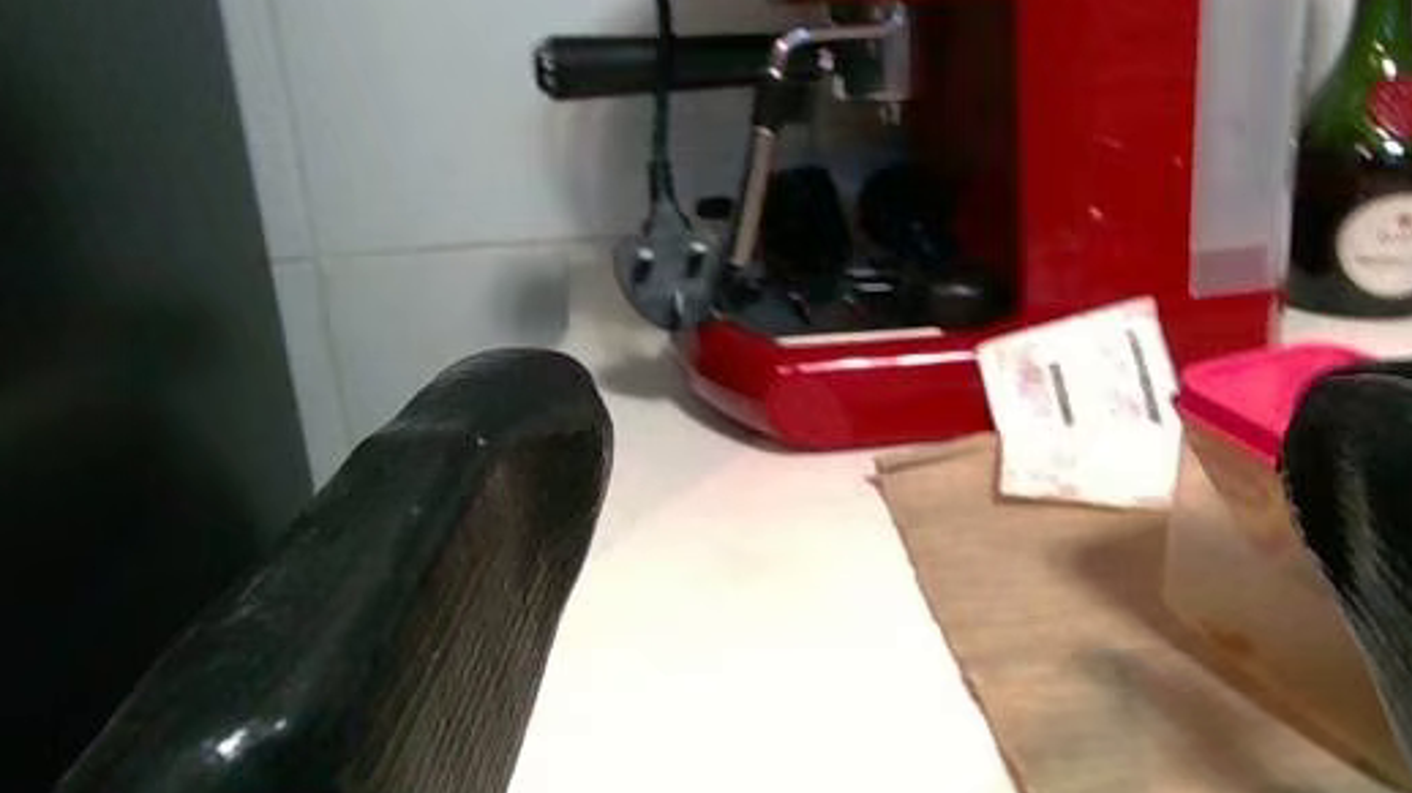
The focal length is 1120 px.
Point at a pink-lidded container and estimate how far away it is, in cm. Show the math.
Position in the image: (1230, 442)
Edges: (1249, 353), (1294, 727)
Apparent size = sqrt((1294 - 1249)^2 + (727 - 353)^2) = 377 px
Actual size ≈ 8.8 cm
Distance from the camera = focal length * actual size / apparent size = 1120 * 8.8 / 377 = 26.1 cm
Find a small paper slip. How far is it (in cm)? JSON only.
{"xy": [1080, 388], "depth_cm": 42.7}
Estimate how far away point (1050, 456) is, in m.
0.402
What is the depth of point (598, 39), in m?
0.476
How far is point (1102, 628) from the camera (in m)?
0.298
